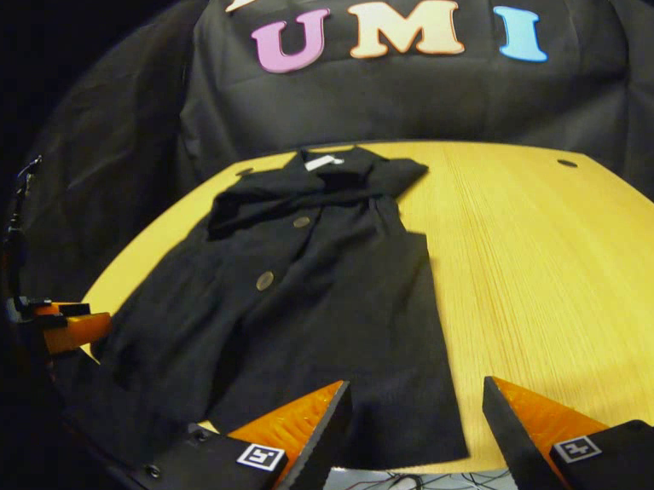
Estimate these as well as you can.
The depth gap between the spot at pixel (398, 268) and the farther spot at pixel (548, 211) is 1.7 inches.
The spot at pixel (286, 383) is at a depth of 7.1 inches.
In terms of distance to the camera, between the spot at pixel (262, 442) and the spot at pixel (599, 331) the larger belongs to the spot at pixel (599, 331).
